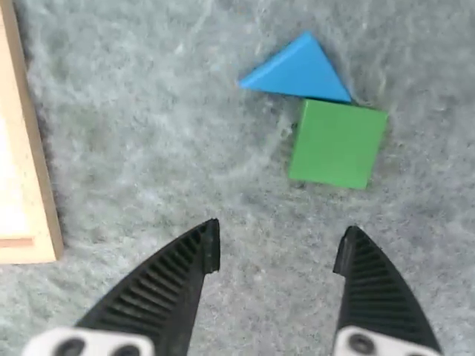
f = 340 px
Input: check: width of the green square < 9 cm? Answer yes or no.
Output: Yes
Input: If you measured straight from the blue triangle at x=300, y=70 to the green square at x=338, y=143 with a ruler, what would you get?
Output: ~3.6 cm
